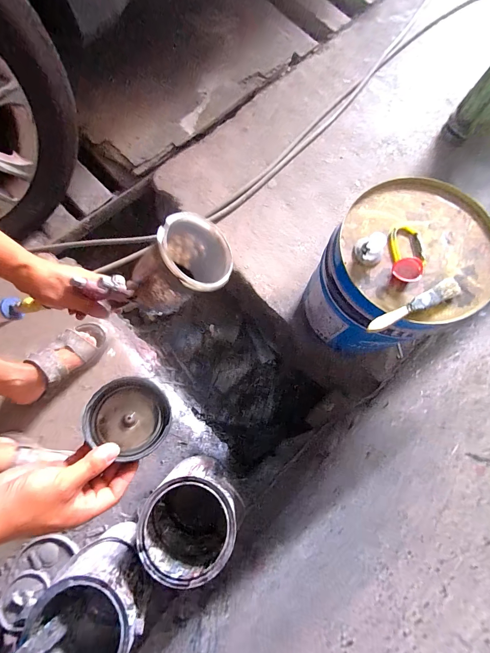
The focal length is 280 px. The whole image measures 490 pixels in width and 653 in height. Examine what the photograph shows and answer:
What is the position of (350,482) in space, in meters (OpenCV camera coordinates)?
(0.196, 0.290, 0.525)

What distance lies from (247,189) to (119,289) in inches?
25.86

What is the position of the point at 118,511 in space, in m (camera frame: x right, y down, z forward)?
(-0.292, 0.427, 0.653)

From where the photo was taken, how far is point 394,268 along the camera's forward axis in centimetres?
45.1

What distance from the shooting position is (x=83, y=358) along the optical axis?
695 millimetres

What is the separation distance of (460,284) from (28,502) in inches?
24.13

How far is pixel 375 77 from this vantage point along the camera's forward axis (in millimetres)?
1039

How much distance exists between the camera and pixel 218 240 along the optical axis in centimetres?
36.5

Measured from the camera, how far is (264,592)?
46.5 centimetres

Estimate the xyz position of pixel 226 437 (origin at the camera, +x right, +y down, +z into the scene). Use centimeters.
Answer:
(-6.1, 35.8, 91.4)

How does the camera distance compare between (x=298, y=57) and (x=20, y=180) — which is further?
(x=298, y=57)

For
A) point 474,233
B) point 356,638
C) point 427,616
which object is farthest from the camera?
point 474,233

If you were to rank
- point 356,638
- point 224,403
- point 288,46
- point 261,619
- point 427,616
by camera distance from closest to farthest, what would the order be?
point 427,616 < point 356,638 < point 261,619 < point 224,403 < point 288,46

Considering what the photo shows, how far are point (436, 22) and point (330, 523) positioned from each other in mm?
1783

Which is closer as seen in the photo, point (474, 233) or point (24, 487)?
point (24, 487)

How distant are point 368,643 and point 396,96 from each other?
143.4 centimetres

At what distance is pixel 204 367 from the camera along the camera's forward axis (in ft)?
3.176

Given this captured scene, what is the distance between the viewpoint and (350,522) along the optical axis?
43.1 cm

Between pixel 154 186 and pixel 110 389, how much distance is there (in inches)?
30.17

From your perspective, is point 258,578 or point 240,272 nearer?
point 258,578

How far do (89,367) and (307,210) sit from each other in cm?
77.8

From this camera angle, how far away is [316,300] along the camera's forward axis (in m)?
0.647

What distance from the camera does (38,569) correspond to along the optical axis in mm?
624
